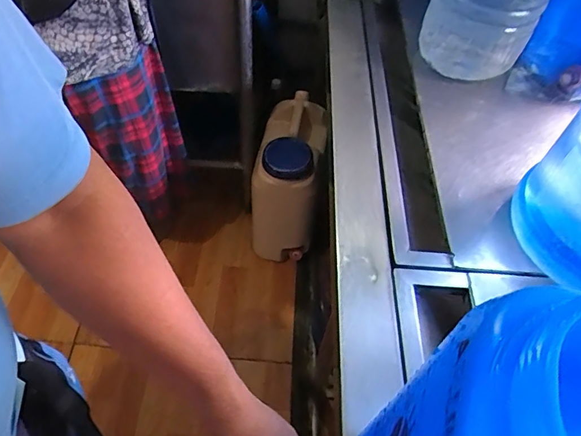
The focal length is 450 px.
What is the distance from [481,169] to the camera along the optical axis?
815 mm

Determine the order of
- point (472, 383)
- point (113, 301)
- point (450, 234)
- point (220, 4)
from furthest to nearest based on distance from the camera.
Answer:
point (220, 4) > point (450, 234) > point (113, 301) > point (472, 383)

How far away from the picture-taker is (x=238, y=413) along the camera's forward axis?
369 mm

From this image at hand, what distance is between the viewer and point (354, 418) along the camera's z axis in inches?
22.56

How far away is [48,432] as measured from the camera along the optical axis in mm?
534

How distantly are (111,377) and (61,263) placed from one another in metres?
0.975

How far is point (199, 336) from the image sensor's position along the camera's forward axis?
14.41 inches

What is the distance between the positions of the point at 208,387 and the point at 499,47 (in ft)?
2.874

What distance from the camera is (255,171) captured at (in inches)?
45.94

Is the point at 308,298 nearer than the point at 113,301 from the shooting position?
No

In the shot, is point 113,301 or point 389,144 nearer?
point 113,301

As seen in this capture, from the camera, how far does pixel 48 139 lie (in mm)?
258

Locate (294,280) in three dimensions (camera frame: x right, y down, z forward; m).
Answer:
(0.009, 0.192, 1.400)

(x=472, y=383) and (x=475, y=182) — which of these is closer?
(x=472, y=383)

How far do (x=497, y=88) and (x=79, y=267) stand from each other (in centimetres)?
93.3

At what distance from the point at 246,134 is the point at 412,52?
1.526 ft

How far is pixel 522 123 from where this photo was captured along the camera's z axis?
93.4 centimetres

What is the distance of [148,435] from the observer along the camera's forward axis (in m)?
1.089

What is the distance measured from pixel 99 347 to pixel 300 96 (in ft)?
2.884

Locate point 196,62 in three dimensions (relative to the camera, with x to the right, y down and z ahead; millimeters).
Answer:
(-228, -377, 1077)

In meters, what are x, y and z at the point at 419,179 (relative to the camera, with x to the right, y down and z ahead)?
(0.256, -0.076, 0.932)

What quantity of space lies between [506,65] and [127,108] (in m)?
0.770

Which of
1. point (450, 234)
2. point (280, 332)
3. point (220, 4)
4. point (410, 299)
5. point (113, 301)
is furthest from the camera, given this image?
point (280, 332)
